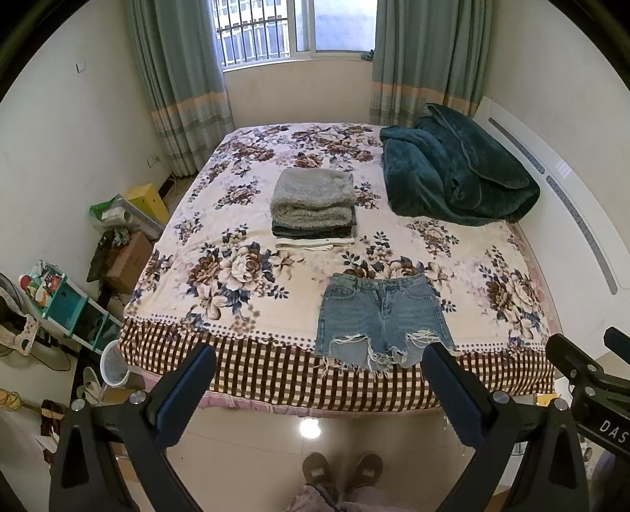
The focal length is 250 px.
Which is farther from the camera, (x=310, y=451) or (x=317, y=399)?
(x=310, y=451)

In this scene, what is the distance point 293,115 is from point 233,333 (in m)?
1.996

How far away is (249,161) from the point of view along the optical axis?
1540 millimetres

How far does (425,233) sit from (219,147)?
64.92 inches

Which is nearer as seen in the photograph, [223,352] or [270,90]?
[223,352]

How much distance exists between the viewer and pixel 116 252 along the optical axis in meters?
1.458

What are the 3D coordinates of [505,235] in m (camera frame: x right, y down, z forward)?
(1.062, -0.130, 1.096)

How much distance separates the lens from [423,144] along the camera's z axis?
120.6 cm

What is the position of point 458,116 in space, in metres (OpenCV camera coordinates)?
(0.886, -0.893, 1.189)

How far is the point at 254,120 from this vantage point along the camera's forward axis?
6.883 feet

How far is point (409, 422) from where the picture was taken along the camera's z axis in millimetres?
1021

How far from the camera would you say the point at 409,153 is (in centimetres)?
118.3

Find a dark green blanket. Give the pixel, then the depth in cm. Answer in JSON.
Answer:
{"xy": [455, 170], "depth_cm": 105.4}

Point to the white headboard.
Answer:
(561, 198)

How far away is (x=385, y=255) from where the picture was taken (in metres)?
1.025

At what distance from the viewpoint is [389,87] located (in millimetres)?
1648

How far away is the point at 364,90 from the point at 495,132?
114.5 cm

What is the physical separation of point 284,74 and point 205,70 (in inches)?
28.88

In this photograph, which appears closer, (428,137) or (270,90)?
(428,137)
